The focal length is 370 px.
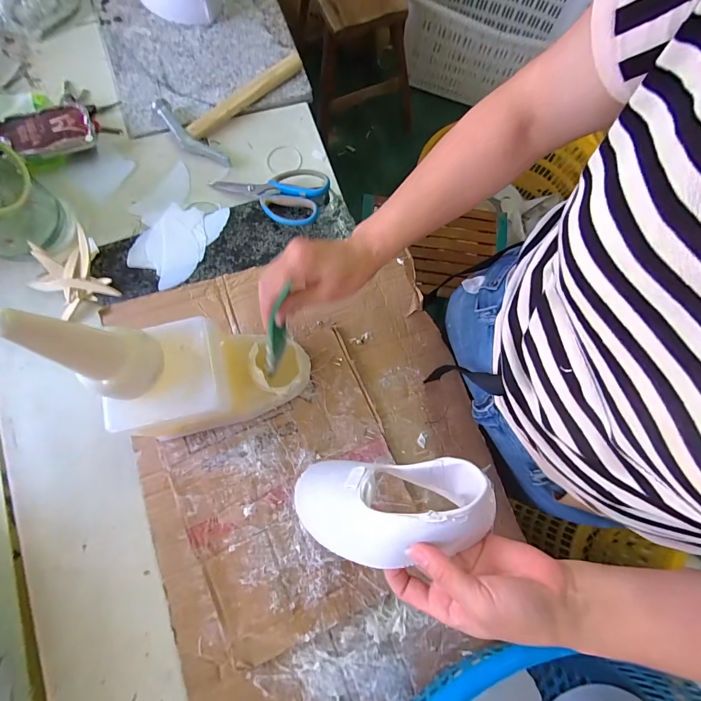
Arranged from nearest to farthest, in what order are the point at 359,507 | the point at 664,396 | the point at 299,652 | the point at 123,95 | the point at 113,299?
1. the point at 664,396
2. the point at 359,507
3. the point at 299,652
4. the point at 113,299
5. the point at 123,95

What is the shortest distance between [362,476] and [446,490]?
85 millimetres

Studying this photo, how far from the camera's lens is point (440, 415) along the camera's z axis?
0.511 metres

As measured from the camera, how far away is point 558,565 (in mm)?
284

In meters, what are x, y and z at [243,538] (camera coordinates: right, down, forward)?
(-0.128, 0.224, 0.446)

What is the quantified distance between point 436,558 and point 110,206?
2.073ft

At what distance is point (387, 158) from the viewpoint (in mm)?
1490

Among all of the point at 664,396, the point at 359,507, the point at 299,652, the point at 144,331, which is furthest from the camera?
the point at 299,652

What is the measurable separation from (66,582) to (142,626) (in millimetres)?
106

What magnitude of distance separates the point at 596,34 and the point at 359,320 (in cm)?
36.3

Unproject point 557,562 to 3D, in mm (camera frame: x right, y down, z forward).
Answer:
(161, 165, 290)

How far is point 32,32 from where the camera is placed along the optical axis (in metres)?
0.623

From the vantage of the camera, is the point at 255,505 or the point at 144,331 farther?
the point at 255,505

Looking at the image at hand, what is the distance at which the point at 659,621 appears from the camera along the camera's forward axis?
0.833 ft

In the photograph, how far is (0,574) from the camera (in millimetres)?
468

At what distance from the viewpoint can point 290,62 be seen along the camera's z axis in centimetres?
60.2

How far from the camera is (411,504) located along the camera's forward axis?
1.546 ft

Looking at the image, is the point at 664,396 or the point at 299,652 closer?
the point at 664,396

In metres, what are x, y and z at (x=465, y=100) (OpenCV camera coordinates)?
(0.452, -0.978, 1.460)

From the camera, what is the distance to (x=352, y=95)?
1.237m

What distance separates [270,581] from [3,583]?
345 mm
